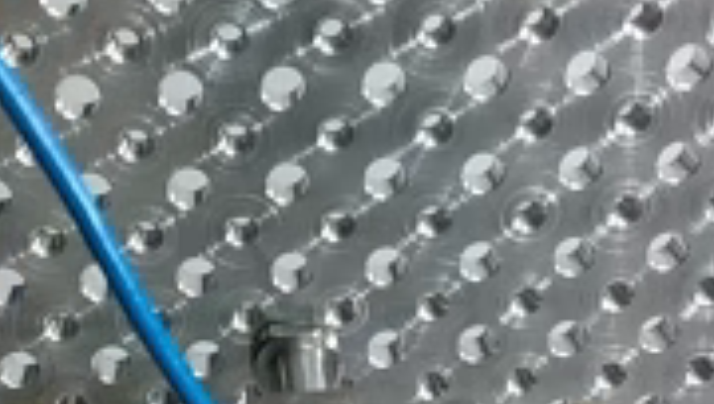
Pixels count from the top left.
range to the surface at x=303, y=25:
230 mm
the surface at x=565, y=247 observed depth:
254 mm
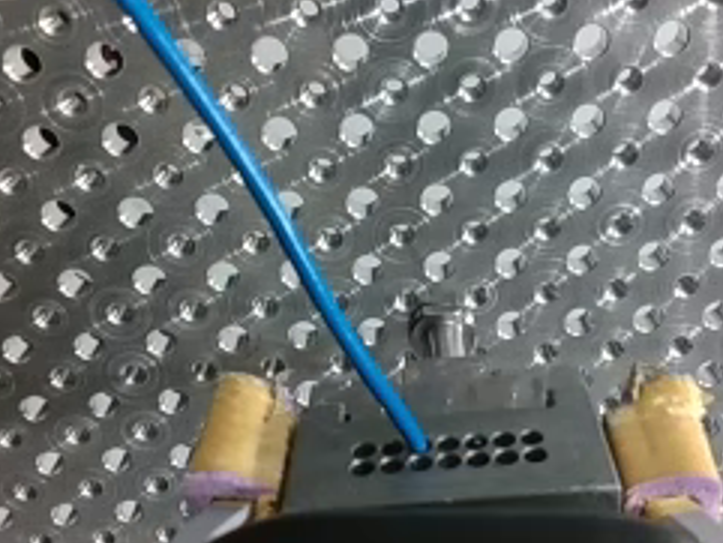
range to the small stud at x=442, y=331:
249 mm
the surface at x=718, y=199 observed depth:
238 mm
